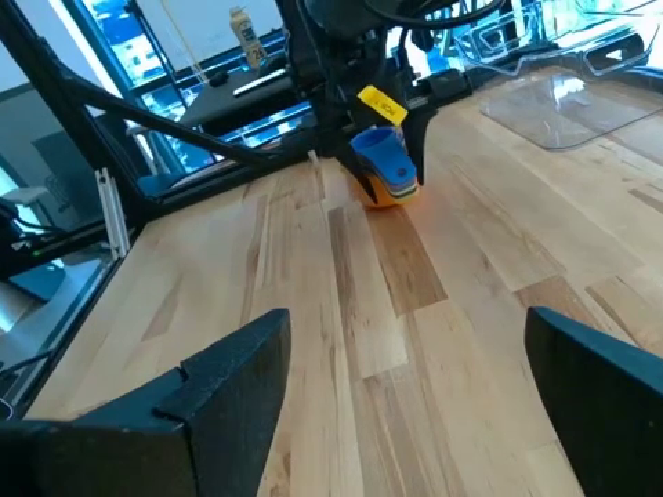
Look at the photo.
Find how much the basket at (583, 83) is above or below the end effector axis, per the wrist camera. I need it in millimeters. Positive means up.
56

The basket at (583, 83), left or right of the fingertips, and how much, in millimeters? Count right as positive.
207

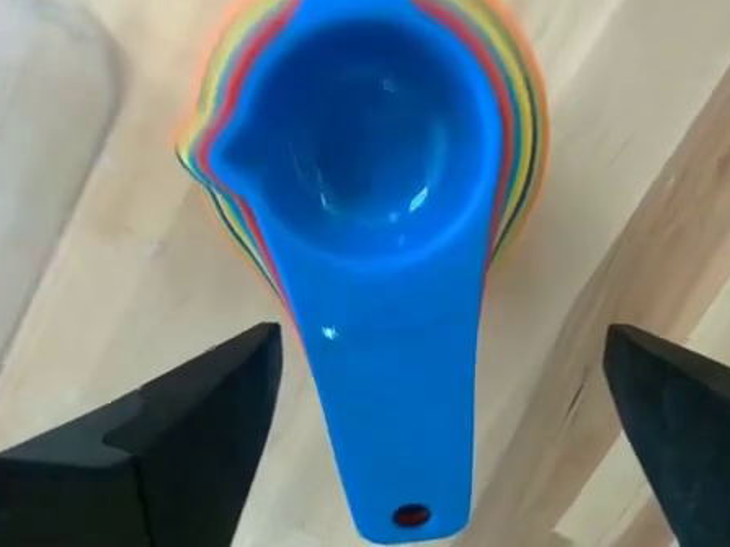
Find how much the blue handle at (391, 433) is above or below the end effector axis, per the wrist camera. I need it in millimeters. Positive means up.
-23

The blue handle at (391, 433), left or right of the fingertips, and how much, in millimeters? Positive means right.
-13

